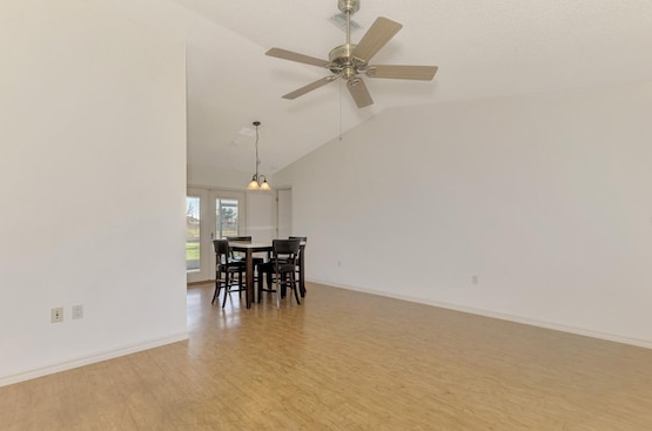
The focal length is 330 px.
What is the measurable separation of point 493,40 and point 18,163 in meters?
4.11

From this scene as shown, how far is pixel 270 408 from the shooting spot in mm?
2118

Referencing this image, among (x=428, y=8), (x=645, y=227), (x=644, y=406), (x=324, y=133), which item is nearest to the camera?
(x=644, y=406)

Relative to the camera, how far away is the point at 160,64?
3255mm

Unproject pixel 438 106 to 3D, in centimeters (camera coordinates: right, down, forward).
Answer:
(161, -157, 487)

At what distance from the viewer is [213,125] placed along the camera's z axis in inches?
201

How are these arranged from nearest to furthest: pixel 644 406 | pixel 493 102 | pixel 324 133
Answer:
pixel 644 406 < pixel 493 102 < pixel 324 133

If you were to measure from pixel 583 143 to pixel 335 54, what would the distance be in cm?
301

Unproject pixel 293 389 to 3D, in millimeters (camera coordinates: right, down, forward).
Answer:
(-240, 1250, 2372)

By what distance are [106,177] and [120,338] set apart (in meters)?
1.45

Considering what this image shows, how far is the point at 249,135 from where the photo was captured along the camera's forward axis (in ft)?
18.4

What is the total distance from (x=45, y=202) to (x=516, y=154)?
16.0ft

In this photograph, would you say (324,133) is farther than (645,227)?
Yes

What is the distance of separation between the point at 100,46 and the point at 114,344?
2.63 m

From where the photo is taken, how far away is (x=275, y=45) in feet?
11.6

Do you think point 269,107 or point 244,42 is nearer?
point 244,42

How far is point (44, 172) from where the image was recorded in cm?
258

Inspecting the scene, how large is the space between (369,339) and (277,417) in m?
1.59

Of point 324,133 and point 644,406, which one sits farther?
point 324,133

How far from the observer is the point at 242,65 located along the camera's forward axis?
12.8 ft

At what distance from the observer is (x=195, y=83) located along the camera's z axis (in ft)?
13.5

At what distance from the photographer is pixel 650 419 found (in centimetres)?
210

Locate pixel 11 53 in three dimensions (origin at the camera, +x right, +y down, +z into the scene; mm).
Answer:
(-2364, -1215, 2447)
